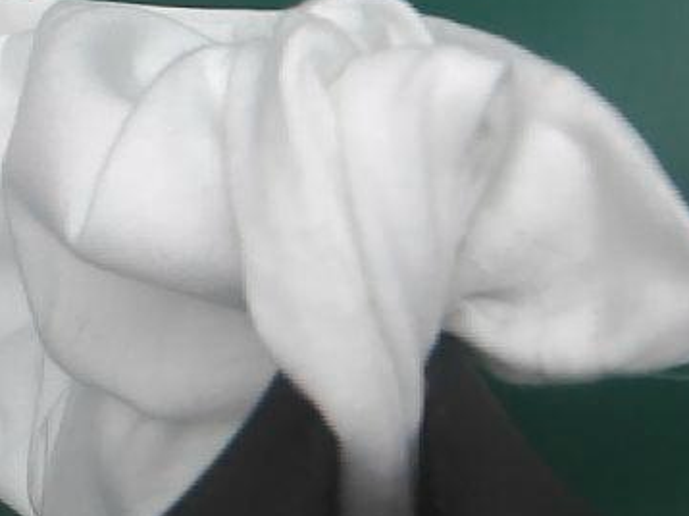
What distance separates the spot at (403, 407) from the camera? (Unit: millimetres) Depth: 102 mm.
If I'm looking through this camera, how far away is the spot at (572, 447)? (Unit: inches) Around 8.7 in.
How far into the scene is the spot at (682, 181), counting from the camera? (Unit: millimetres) The camera is 209 mm from the spot at (682, 181).
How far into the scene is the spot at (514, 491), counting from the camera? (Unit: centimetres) I'd estimate 8.4 cm.
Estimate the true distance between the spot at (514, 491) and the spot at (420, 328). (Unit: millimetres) My estimate is 27 mm.
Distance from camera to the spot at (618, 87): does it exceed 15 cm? yes
